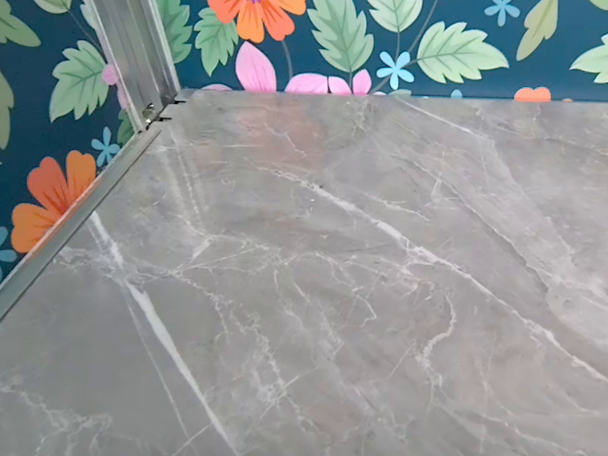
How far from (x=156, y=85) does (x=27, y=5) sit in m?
0.118

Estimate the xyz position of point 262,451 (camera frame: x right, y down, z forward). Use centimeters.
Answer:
(-1.5, 8.3, 20.5)

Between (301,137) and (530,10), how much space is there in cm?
21.4

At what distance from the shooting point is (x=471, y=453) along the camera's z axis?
183 mm

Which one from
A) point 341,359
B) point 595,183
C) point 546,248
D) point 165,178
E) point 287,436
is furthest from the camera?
point 165,178

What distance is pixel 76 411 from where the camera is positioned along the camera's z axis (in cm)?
23.8

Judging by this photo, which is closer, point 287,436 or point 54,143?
point 287,436

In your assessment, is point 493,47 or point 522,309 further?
point 493,47

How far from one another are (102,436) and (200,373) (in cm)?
4.2

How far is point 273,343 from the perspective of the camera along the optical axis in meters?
0.246

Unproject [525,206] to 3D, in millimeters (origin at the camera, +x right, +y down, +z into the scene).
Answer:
(138, -12, 289)

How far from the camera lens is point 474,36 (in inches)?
16.07

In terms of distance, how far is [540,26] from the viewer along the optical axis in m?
0.387

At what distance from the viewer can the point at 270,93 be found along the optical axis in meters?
0.443

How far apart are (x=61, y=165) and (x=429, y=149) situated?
0.912ft

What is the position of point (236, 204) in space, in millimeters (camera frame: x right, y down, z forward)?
(-40, -13, 338)

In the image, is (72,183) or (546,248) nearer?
(546,248)

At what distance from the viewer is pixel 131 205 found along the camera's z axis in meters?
0.357

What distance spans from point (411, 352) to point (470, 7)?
0.983 feet

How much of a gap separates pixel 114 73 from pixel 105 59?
0.012 metres

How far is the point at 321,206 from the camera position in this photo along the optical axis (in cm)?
32.1

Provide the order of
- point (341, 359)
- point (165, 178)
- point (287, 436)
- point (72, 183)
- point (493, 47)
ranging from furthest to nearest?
1. point (72, 183)
2. point (493, 47)
3. point (165, 178)
4. point (341, 359)
5. point (287, 436)

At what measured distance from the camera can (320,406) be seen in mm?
214
